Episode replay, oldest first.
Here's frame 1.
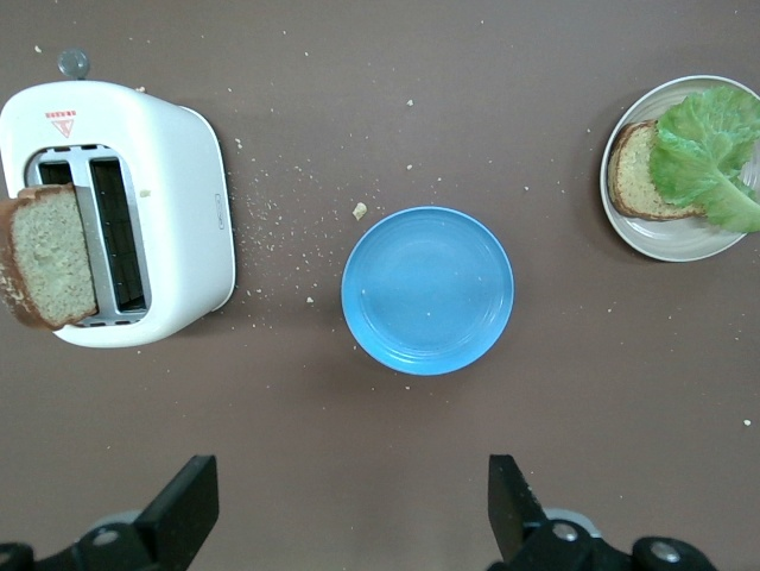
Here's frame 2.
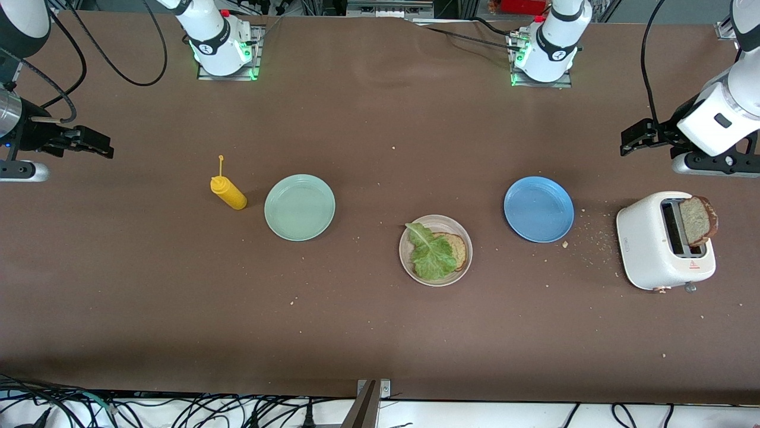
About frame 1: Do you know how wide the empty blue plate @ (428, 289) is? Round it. 20 centimeters
